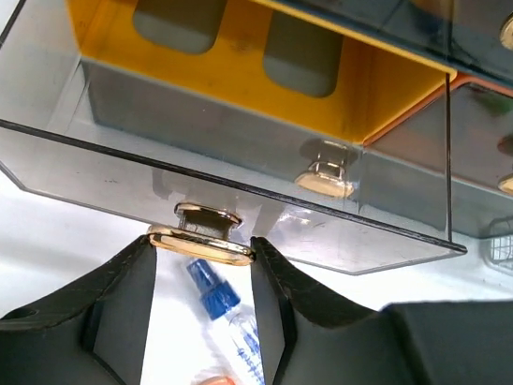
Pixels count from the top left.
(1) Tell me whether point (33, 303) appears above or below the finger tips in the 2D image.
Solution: Below
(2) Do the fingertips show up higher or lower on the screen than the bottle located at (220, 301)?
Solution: Higher
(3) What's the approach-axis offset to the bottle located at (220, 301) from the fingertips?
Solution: Approx. 0.6 inches
